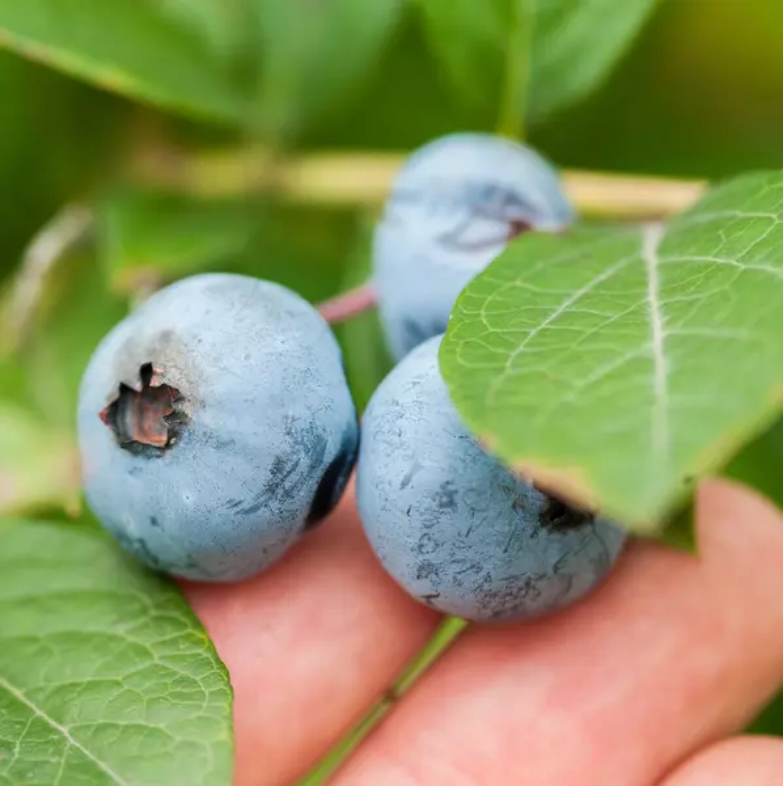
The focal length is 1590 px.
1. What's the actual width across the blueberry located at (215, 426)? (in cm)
1.5 cm
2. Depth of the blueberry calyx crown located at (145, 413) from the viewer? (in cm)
8.4 cm
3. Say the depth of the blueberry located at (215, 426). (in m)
0.082 m
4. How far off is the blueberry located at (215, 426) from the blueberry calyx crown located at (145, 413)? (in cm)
0.4 cm
